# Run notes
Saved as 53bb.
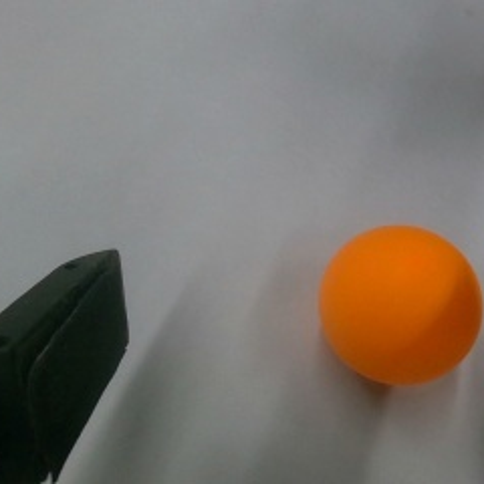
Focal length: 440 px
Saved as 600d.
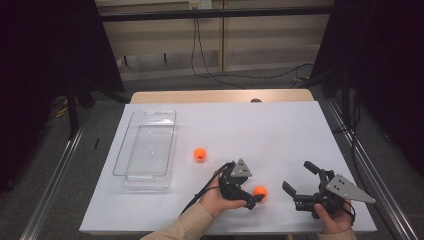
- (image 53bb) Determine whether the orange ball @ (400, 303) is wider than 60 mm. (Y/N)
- N
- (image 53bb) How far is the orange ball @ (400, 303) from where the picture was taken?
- 98 mm
